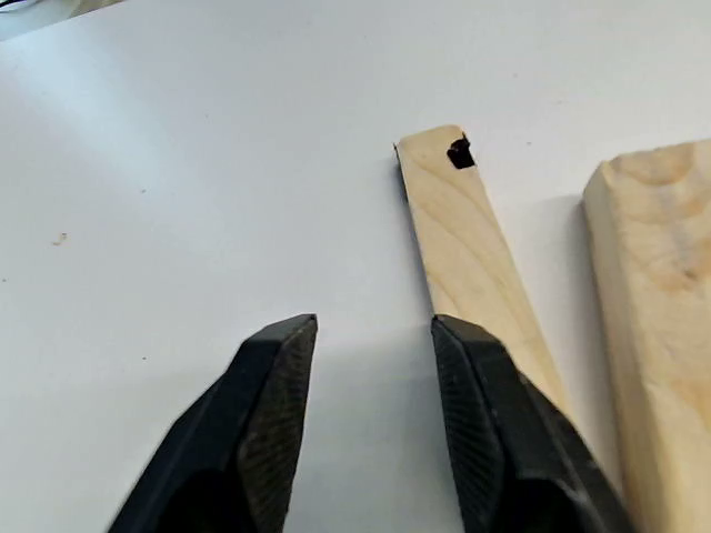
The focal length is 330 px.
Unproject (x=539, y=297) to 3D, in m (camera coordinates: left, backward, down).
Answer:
(-0.055, -0.107, 0.001)

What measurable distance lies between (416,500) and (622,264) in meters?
0.085

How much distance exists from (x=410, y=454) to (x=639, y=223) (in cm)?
9.4

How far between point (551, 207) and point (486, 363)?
0.254 ft

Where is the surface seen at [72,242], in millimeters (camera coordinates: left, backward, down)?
(139, -159, -24)

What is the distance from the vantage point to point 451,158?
129mm

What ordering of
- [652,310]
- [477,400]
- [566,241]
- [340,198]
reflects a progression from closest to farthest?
[477,400] → [652,310] → [566,241] → [340,198]

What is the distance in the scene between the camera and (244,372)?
6.6 centimetres

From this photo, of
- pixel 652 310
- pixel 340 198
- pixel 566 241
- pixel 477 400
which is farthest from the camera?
pixel 340 198

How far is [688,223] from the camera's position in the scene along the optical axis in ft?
0.313

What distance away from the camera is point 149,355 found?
122 mm

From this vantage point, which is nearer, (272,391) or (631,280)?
(272,391)

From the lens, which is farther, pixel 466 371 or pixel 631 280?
pixel 631 280

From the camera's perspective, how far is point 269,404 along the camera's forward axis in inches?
2.52

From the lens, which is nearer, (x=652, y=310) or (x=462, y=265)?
(x=652, y=310)

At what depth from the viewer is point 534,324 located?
9.8 cm

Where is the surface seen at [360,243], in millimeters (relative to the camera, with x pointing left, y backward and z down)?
(2, -125, -18)

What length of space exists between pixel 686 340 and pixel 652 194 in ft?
0.152

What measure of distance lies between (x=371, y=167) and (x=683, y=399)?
0.124 meters

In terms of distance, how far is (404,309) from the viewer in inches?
4.34

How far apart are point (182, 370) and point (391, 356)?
0.073m

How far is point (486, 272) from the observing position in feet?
0.355

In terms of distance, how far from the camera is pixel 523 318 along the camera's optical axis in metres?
0.100
